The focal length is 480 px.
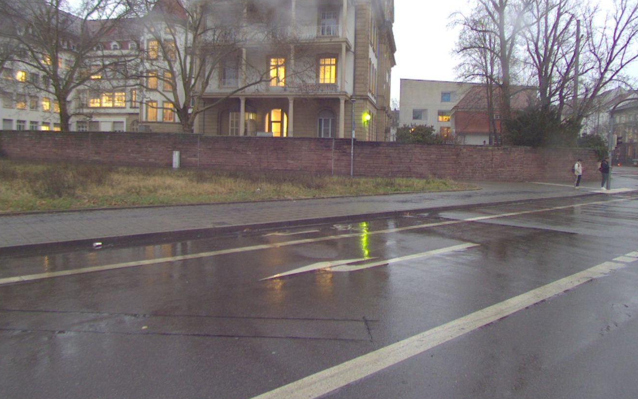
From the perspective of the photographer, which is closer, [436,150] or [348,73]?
[436,150]

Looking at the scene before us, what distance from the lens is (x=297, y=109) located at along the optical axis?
143 ft

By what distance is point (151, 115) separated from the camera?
67.3m

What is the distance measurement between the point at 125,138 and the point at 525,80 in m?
29.2

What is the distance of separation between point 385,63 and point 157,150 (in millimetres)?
29992

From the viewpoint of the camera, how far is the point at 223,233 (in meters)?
9.83

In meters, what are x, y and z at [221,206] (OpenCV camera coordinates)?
(-2.55, 0.18, 12.47)

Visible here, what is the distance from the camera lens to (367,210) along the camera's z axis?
1326cm

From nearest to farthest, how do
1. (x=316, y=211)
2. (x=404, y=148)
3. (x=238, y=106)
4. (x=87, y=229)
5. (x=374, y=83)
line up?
(x=87, y=229) → (x=316, y=211) → (x=404, y=148) → (x=238, y=106) → (x=374, y=83)

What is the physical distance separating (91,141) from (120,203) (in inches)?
1034

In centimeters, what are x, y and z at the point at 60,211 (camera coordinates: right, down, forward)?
(-568, 26, 1030)

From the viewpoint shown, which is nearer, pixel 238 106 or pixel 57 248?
pixel 57 248

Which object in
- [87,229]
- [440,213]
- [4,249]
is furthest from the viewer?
[440,213]

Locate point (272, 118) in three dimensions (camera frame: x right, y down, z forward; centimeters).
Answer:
(-460, -778, 4750)

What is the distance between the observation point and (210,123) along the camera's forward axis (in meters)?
45.5

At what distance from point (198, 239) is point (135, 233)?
1132mm

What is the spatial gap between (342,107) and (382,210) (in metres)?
27.6

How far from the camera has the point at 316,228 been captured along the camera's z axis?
1081 cm

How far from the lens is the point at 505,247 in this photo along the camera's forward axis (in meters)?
8.88

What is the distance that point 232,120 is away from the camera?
42.6m

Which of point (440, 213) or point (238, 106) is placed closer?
point (440, 213)

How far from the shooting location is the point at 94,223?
912 centimetres

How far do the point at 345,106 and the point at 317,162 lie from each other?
35.7 feet
